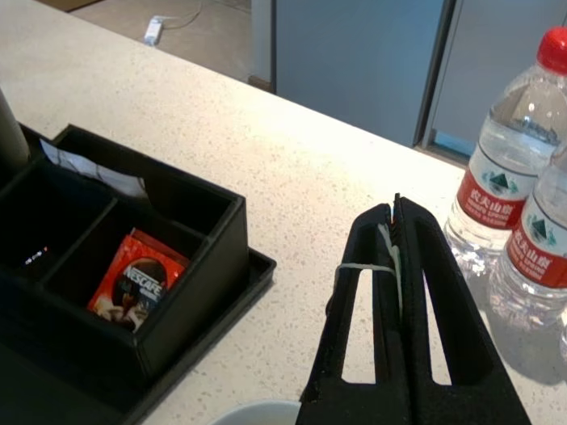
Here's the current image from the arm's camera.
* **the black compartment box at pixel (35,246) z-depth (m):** 0.41
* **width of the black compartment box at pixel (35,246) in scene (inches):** 7
